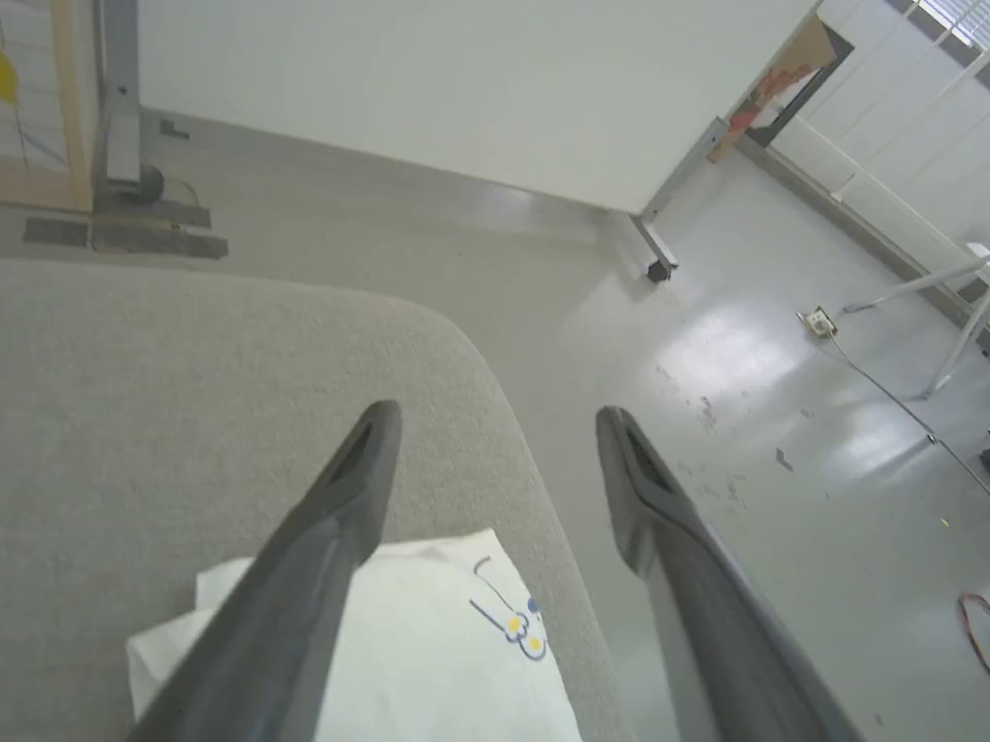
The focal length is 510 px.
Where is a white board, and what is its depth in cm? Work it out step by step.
Pixel: (549, 96)
Opposite edges: (143, 106), (733, 106)
Size in pixels = 733 − 143 = 590 px
Real size ≈ 112.8 cm
Distance from the camera = focal length × real size / size in pixels = 510 × 112.8 / 590 = 97.5 cm
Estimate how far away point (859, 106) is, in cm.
230.3
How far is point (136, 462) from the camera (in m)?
0.216
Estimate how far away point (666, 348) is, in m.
1.119
